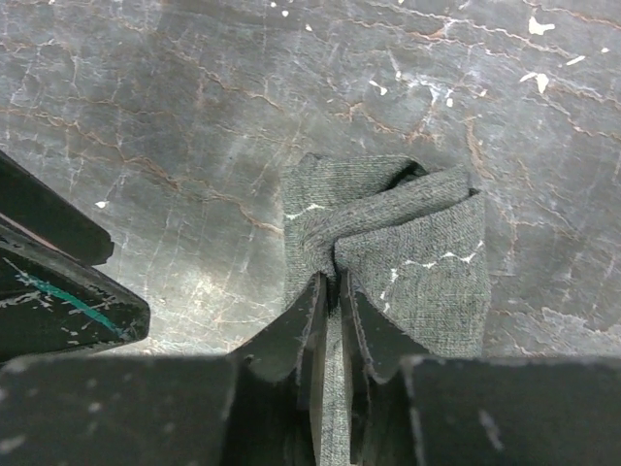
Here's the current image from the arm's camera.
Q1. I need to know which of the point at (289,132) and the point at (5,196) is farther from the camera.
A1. I think the point at (289,132).

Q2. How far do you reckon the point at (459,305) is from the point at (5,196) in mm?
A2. It comes to 177 millimetres.

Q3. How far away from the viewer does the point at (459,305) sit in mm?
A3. 176 millimetres from the camera.

